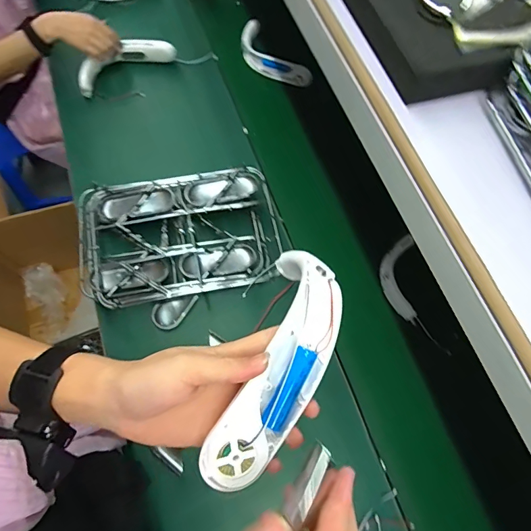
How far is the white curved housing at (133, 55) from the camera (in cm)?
91.5
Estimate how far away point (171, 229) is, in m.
0.70
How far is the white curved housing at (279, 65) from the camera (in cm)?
95.9
